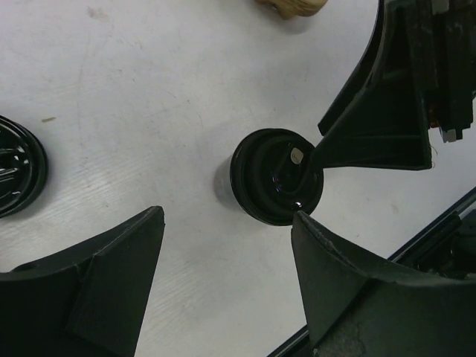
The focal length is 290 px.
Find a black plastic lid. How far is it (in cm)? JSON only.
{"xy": [24, 161], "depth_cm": 24.1}
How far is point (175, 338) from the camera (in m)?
0.312
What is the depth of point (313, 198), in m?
0.269
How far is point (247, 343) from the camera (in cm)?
34.1
